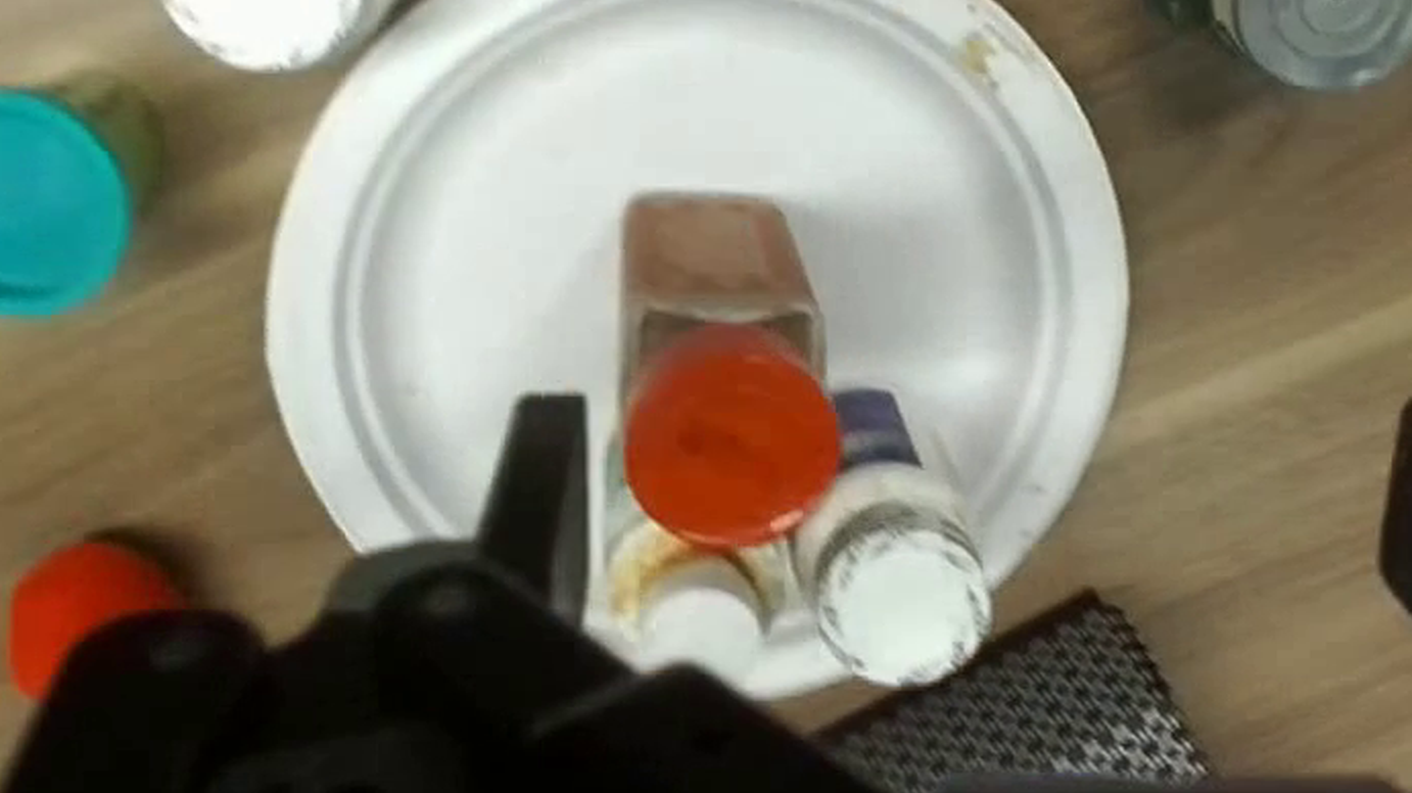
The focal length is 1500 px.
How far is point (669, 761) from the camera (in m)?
0.090
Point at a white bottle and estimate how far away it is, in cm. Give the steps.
Pixel: (891, 573)
Edge pixels: (796, 566), (963, 511)
Size in pixels = √((963 - 796)² + (566 - 511)²) = 176 px
Actual size ≈ 4.1 cm
Distance from the camera = focal length · actual size / size in pixels = 1500 · 4.1 / 176 = 34.9 cm
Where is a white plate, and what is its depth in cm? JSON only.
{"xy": [710, 45], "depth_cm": 37.6}
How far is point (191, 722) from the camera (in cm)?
9.9
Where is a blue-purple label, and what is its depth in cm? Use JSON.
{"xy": [873, 420], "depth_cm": 37.9}
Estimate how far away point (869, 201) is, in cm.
39.4
